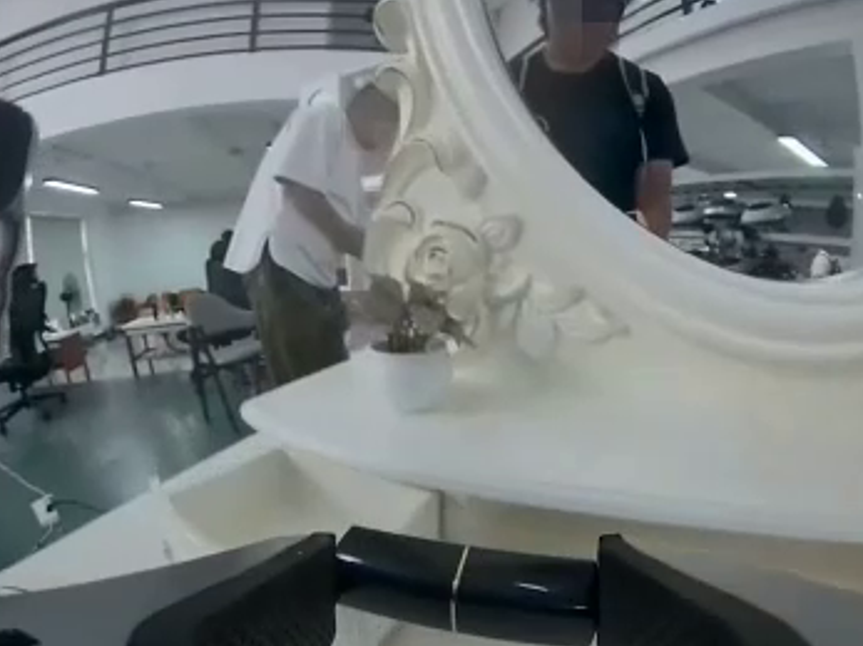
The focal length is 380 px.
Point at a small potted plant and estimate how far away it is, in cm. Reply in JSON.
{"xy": [411, 361], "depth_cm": 24.3}
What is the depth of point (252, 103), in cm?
253.9
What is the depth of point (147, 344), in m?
3.086
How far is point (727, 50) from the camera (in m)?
1.981
